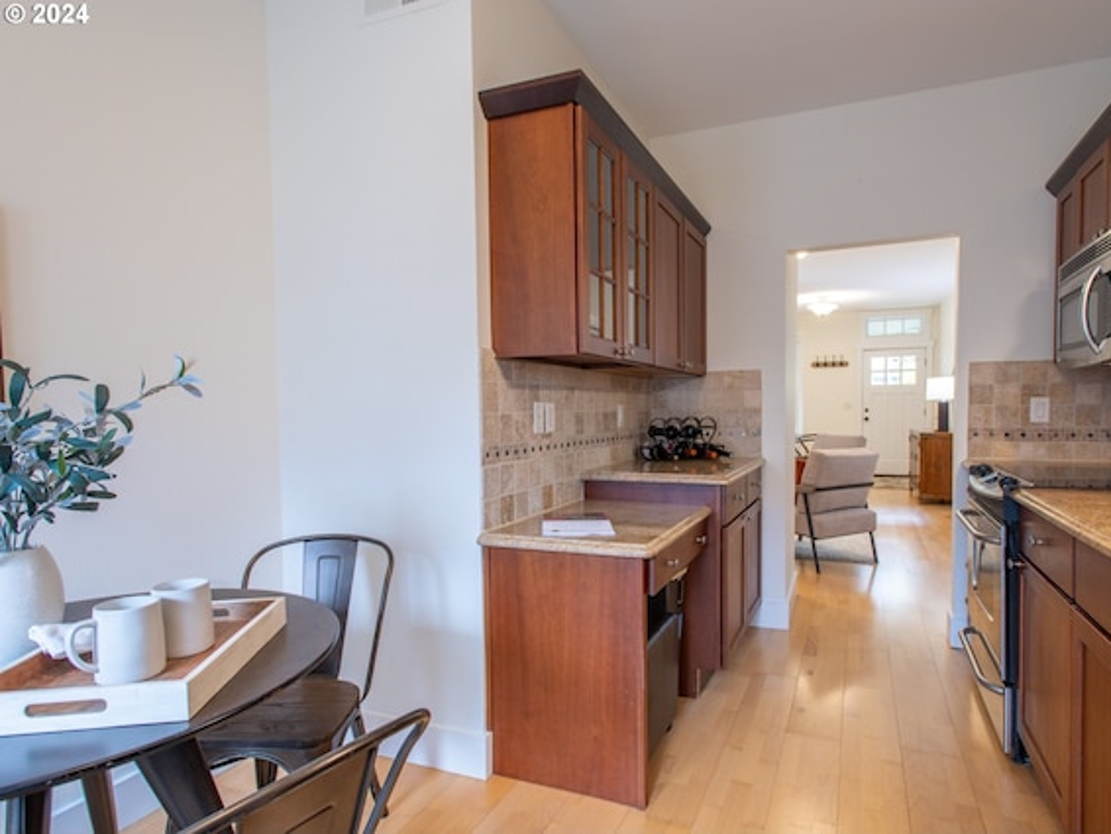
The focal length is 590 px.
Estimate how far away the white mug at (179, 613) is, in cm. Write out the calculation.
Edges: (182, 578), (182, 658)
Actual size ≈ 13.9 cm
Size in the image = 658 - 578 = 80 px
Depth = focal length × actual size / size in the image = 590 × 13.9 / 80 = 102.5 cm
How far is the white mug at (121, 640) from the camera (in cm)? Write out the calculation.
Edges: (64, 640), (166, 641)
Actual size ≈ 15.9 cm
Size in the image = √((166 - 64)² + (641 - 640)²) = 102 px
Depth = focal length × actual size / size in the image = 590 × 15.9 / 102 = 92.0 cm
